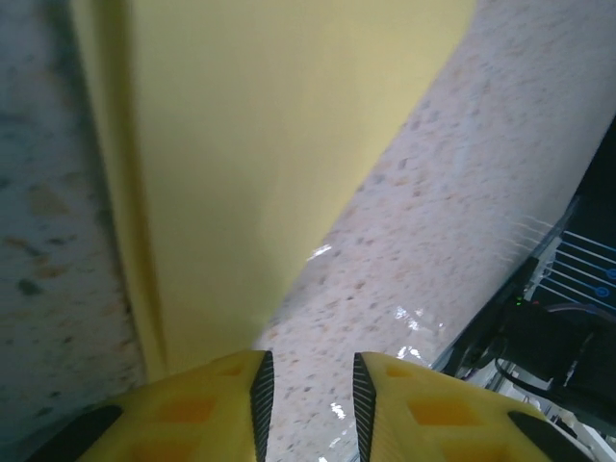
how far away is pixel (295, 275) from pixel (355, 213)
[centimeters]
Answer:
about 2.4 cm
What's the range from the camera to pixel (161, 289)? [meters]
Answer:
about 0.064 m
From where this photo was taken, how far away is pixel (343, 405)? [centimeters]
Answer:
about 16.6 cm
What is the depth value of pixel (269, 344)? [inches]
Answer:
about 3.8 in
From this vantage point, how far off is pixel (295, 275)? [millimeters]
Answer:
about 92 mm
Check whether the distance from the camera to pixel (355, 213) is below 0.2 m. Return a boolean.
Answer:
true
